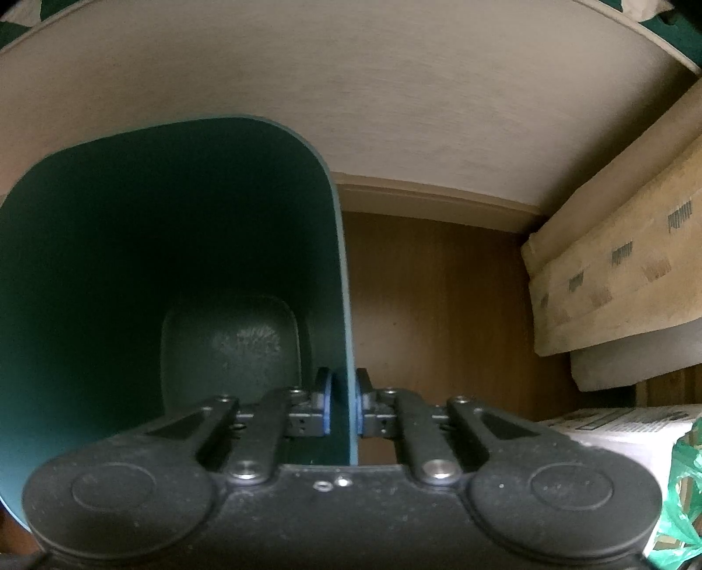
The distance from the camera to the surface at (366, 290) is 18.2 in.
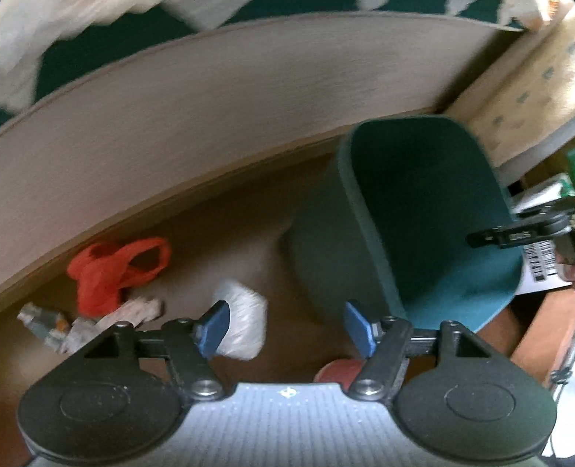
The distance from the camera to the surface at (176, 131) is 11.3 in.
